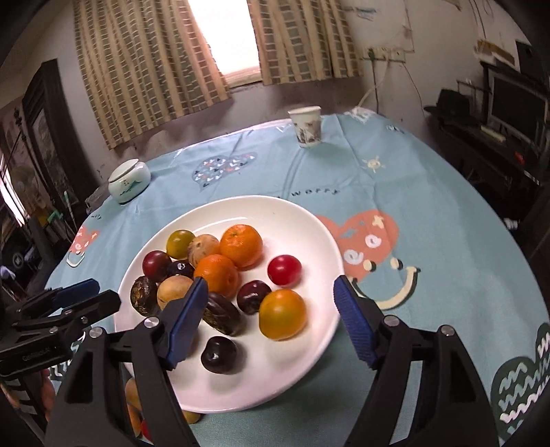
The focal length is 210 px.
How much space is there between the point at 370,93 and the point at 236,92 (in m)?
0.696

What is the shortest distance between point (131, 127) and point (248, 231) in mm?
1236

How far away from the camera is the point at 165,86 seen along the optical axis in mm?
770

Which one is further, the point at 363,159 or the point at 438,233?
the point at 363,159

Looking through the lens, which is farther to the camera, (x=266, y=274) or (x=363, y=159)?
(x=363, y=159)

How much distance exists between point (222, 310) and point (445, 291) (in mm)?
205

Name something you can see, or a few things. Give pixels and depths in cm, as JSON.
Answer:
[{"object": "dark round fruit", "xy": [222, 313], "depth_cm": 15.8}]

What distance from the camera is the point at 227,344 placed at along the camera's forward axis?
5.75 inches

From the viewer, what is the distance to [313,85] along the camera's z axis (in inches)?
34.85

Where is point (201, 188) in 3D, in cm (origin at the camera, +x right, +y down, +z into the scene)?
(-14.7, -7.5, 41.7)

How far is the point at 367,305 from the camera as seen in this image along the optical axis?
0.274 ft

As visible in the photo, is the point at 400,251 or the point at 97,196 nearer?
the point at 400,251

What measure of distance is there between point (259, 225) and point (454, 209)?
0.851 ft

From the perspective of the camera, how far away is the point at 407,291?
161 millimetres

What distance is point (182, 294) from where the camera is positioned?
0.175 m

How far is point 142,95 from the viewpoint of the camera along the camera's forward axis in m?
0.852

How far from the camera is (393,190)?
0.259m

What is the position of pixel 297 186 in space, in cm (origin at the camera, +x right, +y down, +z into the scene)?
(4.0, -6.1, 33.2)
